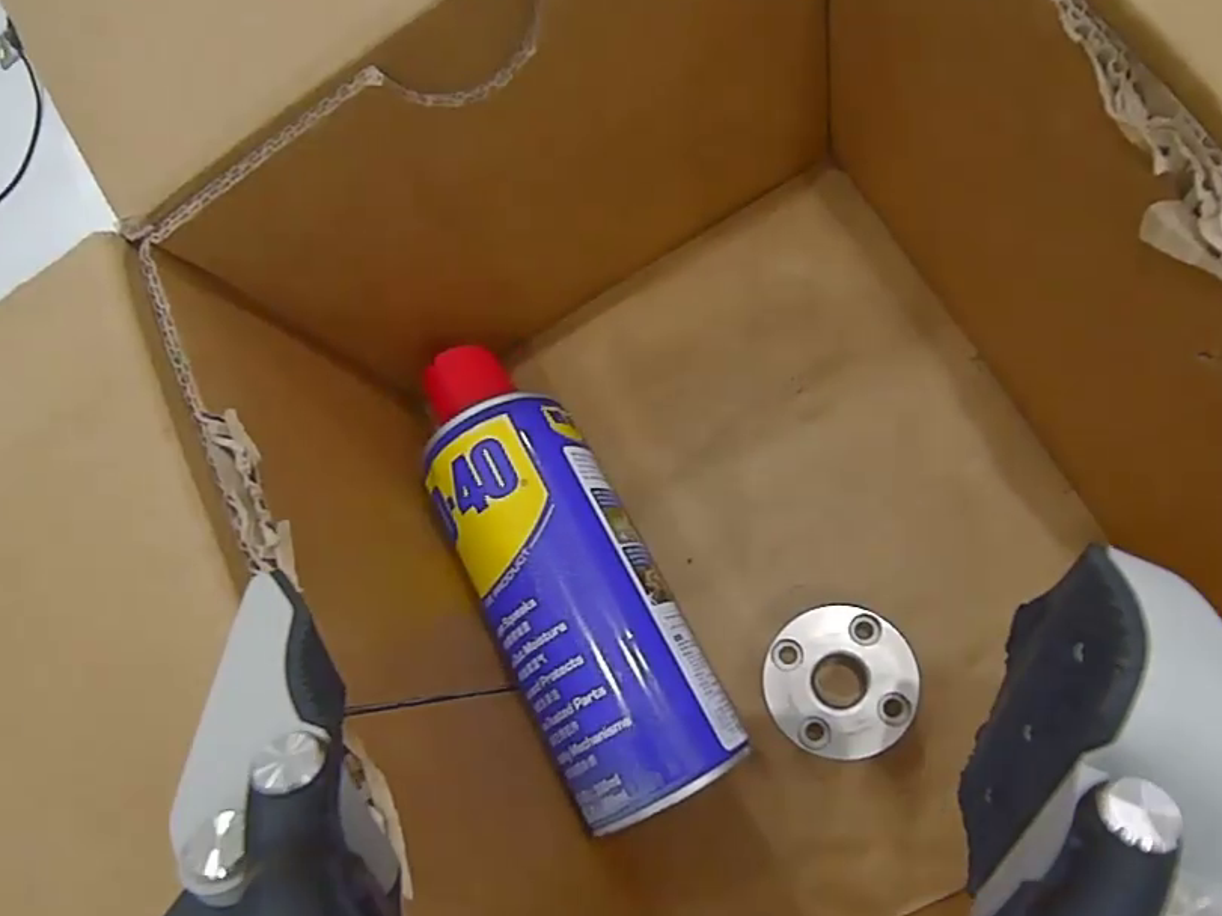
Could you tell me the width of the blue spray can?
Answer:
approximately 6.2 cm
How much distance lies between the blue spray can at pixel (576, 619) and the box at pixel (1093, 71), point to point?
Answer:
approximately 20.6 cm
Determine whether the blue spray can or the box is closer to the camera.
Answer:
the box
